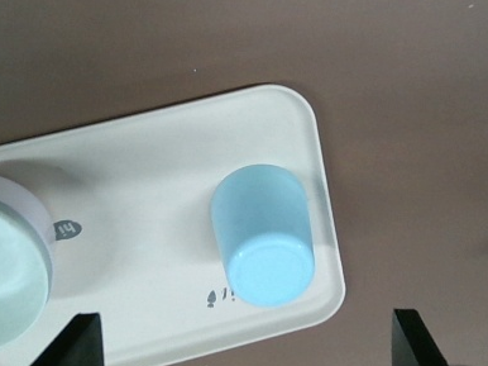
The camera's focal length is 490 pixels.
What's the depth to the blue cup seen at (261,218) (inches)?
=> 12.4 in
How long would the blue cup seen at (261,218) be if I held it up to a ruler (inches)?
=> 4.0 in
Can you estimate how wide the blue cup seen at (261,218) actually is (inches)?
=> 2.4 in
